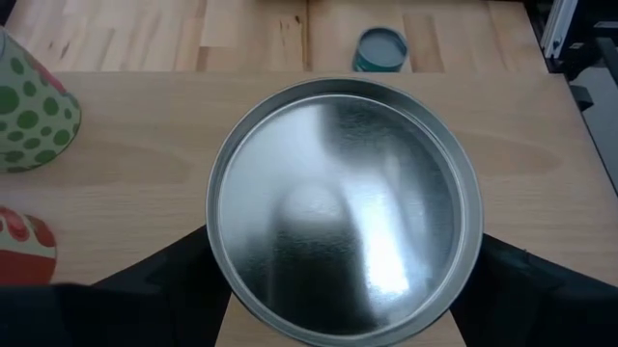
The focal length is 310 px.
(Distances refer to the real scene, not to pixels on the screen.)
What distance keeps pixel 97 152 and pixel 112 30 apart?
31.5cm

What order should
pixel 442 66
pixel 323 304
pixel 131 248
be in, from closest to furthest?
pixel 323 304, pixel 131 248, pixel 442 66

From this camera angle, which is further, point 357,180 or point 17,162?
point 17,162

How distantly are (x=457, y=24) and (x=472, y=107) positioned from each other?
12.23 inches

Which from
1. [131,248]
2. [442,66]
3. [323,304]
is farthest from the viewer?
[442,66]

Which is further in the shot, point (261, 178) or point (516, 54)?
point (516, 54)

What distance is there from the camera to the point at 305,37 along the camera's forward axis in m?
0.423

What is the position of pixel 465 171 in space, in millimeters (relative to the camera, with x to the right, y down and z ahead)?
(39, -1, 79)

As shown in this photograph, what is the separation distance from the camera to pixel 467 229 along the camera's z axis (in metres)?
0.076

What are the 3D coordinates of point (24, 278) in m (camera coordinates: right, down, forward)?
(-0.132, 0.047, 0.143)

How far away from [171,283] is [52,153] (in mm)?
172

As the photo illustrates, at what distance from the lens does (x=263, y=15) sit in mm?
433

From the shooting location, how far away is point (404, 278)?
7.5 centimetres

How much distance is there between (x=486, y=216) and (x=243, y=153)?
6.45 inches

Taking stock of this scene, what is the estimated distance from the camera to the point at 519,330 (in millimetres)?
65

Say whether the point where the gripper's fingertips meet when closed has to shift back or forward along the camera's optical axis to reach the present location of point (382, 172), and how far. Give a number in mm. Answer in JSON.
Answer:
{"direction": "back", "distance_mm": 27}

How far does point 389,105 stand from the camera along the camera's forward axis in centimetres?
8.5

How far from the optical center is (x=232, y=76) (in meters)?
0.211

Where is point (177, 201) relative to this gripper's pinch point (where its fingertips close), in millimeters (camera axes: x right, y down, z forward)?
(-86, -5, 67)

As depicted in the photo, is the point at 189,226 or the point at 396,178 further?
the point at 189,226

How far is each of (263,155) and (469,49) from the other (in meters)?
0.457

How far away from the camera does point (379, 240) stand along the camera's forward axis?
78 mm

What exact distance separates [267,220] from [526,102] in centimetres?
22.4

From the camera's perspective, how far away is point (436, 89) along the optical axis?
0.219 meters

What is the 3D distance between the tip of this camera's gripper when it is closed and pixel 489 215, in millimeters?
124

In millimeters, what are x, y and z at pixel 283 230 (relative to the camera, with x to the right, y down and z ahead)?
(-7, 14, 78)

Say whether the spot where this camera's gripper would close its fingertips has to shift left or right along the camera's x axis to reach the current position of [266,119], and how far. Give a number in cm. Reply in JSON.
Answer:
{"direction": "left", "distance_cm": 2.2}
